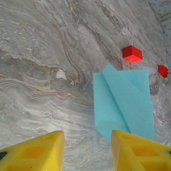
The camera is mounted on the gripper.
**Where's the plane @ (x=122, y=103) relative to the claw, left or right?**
right

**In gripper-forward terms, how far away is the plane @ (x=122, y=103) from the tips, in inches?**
5.0

